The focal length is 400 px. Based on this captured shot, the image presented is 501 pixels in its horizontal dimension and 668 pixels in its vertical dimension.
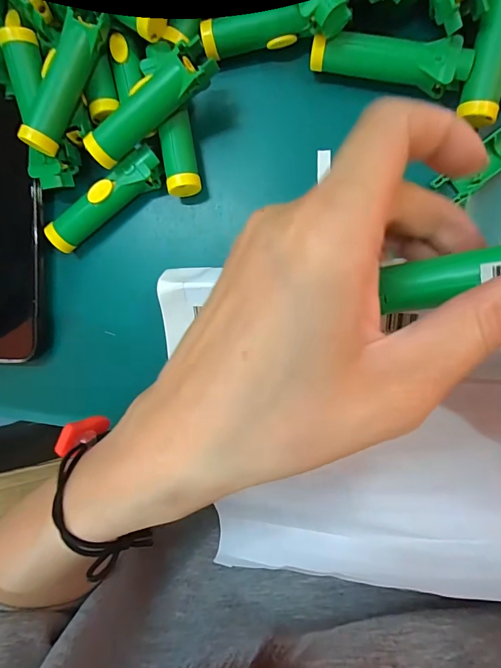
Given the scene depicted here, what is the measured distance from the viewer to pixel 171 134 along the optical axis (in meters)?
0.225

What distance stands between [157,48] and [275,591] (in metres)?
0.338

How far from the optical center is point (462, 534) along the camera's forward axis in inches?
8.78

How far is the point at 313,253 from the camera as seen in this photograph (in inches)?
4.00

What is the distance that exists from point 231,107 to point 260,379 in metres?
0.215

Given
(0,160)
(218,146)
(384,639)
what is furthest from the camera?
(0,160)

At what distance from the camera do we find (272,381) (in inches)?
4.08

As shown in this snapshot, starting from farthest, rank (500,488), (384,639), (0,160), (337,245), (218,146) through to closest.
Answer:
1. (0,160)
2. (218,146)
3. (500,488)
4. (384,639)
5. (337,245)

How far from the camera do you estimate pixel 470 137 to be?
0.423 feet

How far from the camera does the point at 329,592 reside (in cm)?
25.3

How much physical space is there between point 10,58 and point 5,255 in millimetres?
147

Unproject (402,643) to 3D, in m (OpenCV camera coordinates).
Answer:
(0.075, 0.153, 0.195)

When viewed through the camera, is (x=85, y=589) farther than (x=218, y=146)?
No

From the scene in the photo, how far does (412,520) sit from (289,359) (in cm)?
18.1

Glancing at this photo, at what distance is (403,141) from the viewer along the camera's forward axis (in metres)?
0.116

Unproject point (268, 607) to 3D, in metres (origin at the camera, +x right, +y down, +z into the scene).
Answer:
(0.011, 0.173, 0.250)

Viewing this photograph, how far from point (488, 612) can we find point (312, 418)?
0.637ft

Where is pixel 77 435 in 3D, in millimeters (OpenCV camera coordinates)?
(-75, 44, 173)

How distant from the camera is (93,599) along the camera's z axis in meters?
0.215

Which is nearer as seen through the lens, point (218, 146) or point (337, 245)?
point (337, 245)

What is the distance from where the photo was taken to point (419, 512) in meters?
0.228

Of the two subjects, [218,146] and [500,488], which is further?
[218,146]

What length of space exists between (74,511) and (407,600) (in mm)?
209
